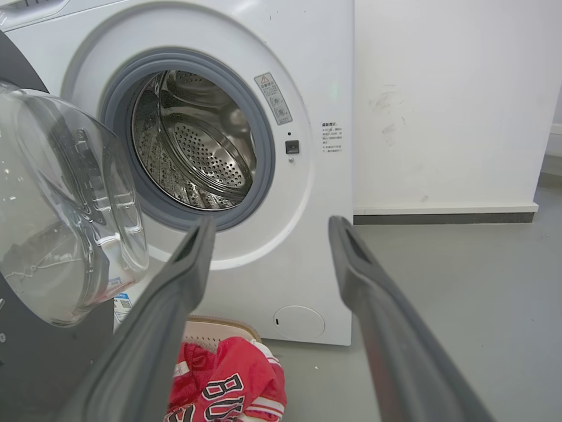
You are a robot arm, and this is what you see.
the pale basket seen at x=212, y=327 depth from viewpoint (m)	0.60
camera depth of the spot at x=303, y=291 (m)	0.60
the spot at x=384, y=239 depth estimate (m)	1.08
